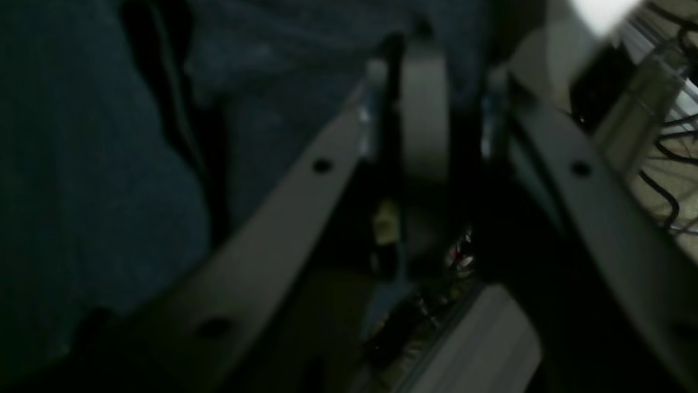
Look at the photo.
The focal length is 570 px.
Q1. Report the depth value at pixel (x=557, y=149). I need it in cm. Digits only.
A1. 8.2

Q2. Report the depth value at pixel (x=592, y=172). I need it in cm. Digits only.
A2. 7.7

Q3. Report the depth value at pixel (x=204, y=392). I need it in cm. Digits only.
A3. 5.5

Q4. Report the depth value at pixel (x=570, y=36). I need it in cm. Digits only.
A4. 13.1

